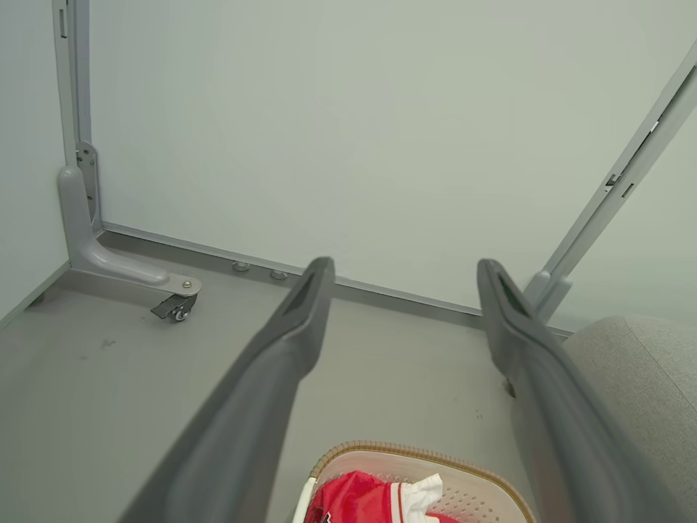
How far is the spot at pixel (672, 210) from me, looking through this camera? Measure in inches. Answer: 27.0 inches
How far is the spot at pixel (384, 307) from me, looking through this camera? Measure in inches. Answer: 35.5 inches
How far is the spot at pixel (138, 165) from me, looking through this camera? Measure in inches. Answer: 26.7 inches
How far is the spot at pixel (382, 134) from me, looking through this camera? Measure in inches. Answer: 24.8 inches
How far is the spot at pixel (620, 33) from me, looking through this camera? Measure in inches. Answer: 20.3 inches
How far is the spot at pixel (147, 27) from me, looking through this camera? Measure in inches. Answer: 21.7 inches
